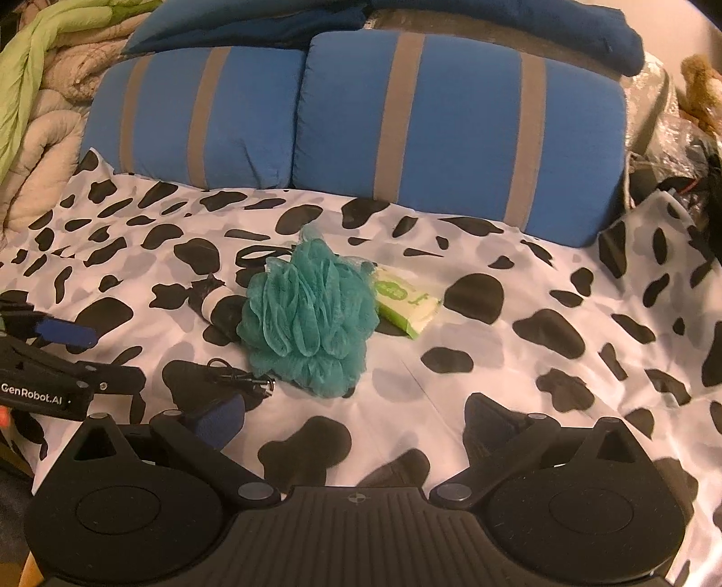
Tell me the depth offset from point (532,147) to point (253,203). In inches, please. ~4.9 inches
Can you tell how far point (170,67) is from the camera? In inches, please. ~19.4 inches
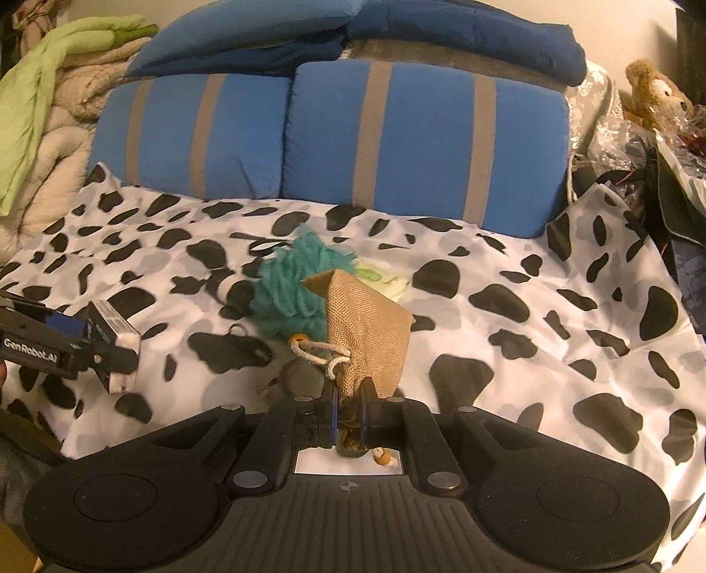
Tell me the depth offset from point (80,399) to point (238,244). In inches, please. ~9.9 inches
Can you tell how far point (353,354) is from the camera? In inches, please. ~5.5 inches
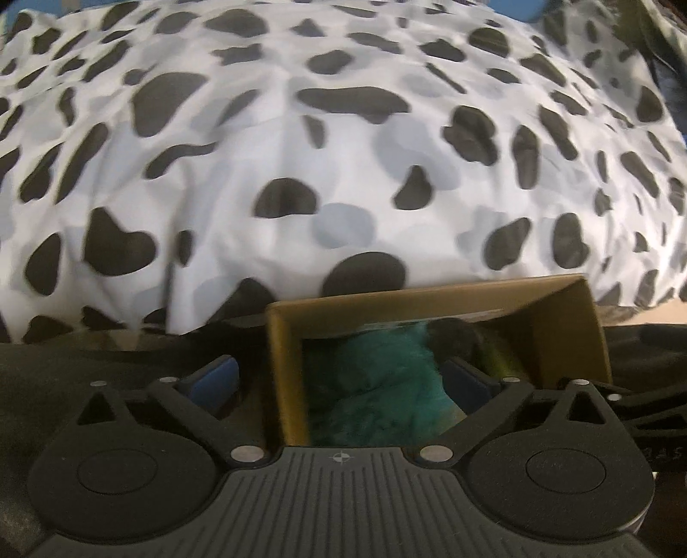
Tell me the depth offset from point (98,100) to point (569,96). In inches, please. ~3.4 inches
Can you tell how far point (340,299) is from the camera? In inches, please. ~7.5 inches
